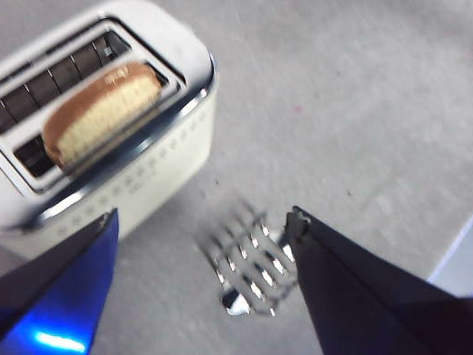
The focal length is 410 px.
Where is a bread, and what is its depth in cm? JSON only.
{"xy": [126, 90], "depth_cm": 34.1}
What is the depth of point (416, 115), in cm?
57.1
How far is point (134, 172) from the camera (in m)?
0.355
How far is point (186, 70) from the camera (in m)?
0.376
